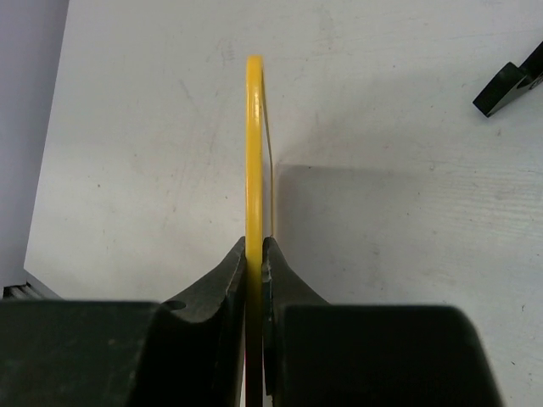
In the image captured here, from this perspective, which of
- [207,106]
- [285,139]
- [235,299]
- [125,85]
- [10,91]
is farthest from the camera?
[10,91]

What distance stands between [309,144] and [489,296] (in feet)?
0.616

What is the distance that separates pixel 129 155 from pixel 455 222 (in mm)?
437

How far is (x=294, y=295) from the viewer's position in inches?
3.35

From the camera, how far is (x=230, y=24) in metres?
0.392

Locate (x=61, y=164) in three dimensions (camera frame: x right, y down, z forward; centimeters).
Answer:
(-40.2, -8.5, 62.8)

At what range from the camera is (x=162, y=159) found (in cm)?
44.4

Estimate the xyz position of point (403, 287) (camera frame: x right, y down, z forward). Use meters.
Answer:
(0.101, 0.061, 0.253)

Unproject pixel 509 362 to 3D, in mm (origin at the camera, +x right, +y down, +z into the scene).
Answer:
(23, 15, 32)

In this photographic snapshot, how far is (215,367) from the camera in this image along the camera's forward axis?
0.068m

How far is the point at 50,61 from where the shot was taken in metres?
0.702

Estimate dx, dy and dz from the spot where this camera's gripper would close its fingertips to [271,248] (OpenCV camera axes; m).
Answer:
(0.006, -0.001, -0.021)

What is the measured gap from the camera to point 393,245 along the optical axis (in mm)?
260

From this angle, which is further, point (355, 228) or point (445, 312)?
point (355, 228)

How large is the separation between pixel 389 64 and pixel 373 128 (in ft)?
0.181

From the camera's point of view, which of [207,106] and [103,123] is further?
[103,123]

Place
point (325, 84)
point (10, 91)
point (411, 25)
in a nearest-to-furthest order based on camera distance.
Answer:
point (411, 25) → point (325, 84) → point (10, 91)

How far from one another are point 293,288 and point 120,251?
0.457 m

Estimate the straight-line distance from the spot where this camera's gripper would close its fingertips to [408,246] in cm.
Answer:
15.3

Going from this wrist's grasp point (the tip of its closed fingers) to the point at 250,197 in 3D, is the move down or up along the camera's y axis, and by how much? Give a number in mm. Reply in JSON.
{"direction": "up", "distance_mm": 20}

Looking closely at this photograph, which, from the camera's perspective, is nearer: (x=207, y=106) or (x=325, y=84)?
(x=325, y=84)

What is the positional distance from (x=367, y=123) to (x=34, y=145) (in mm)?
729

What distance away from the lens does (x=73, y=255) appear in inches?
22.40

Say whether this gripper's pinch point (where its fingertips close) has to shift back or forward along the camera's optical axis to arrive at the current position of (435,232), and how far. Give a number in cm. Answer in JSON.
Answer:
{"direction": "forward", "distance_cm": 9.4}

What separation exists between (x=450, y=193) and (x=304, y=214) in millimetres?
123

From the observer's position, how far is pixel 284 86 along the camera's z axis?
33.6cm

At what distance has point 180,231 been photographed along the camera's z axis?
1.344ft
